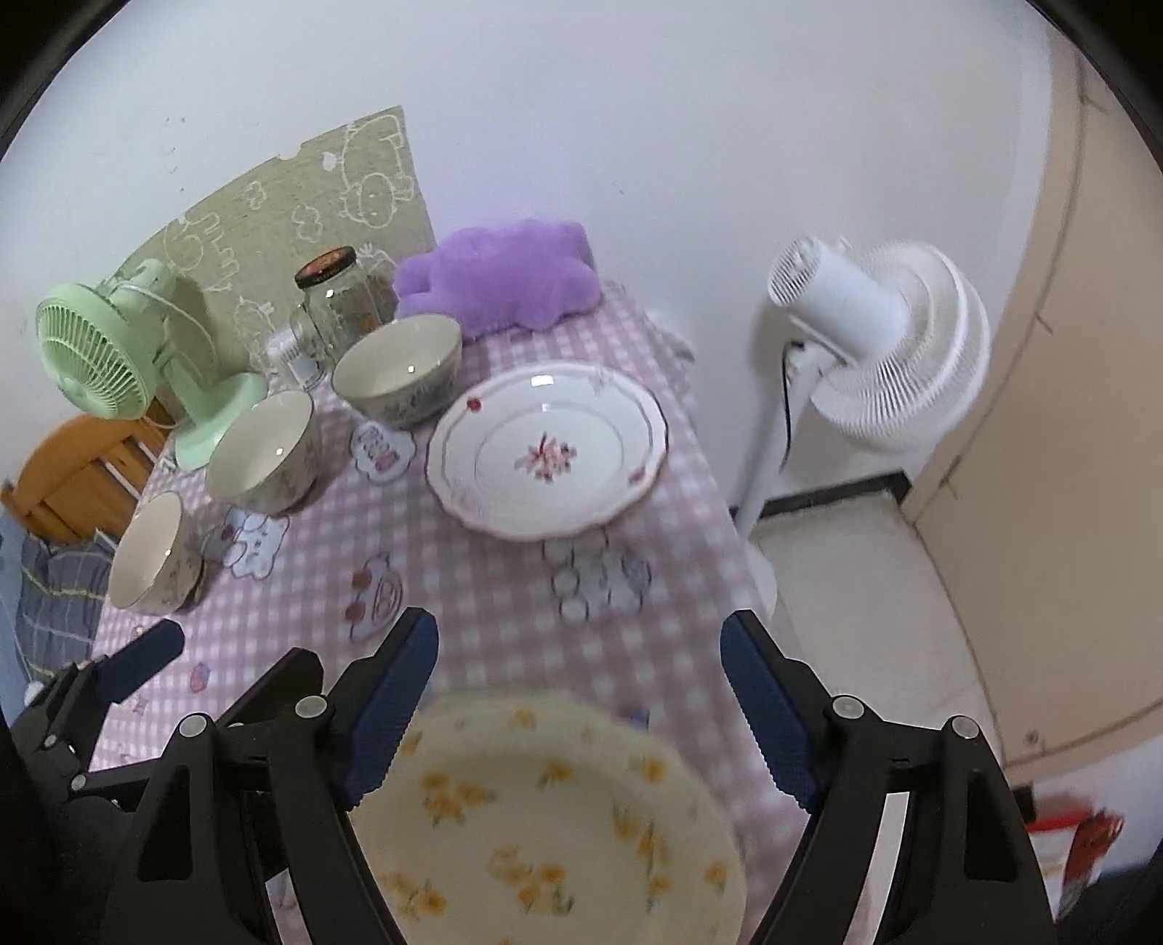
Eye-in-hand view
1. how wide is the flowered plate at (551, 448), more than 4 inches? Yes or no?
Yes
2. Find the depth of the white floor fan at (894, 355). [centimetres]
About 39.5 centimetres
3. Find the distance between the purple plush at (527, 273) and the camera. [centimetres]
About 41.6 centimetres
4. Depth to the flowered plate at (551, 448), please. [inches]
About 13.7 inches
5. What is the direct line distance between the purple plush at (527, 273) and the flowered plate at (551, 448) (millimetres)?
About 205 millimetres
